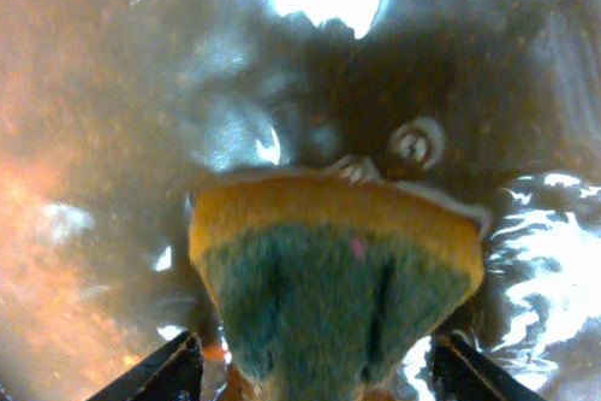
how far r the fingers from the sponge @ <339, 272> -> 33 millimeters
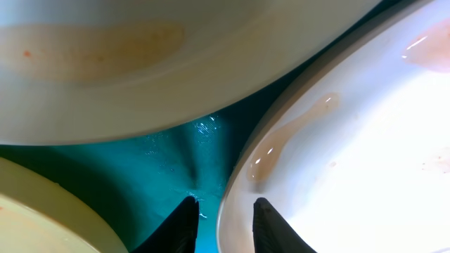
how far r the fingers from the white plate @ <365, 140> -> 65 millimeters
